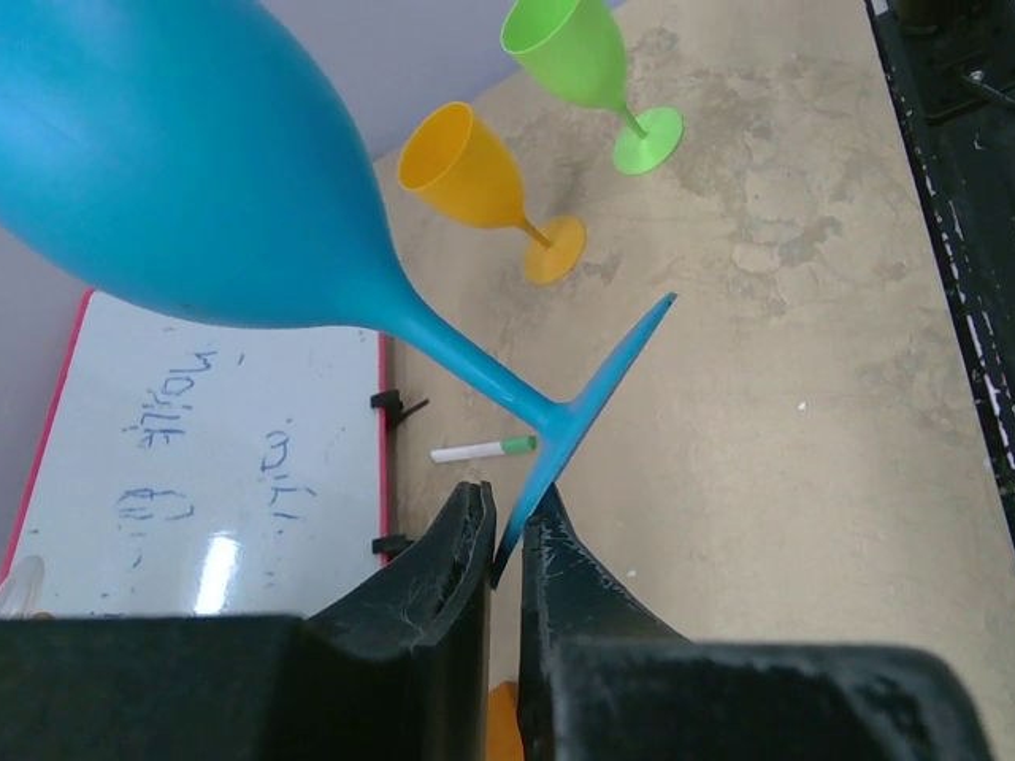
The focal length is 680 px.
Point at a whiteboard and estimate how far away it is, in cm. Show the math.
Location: (203, 503)
Edge pixels: (41, 449), (384, 497)
Size in the image = √((384 - 41)² + (497 - 449)²) = 346 px
Real size ≈ 30.1 cm
Distance = focal length × real size / size in the image = 680 × 30.1 / 346 = 59.2 cm
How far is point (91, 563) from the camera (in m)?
0.549
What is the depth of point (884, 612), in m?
0.379
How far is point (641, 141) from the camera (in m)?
0.640
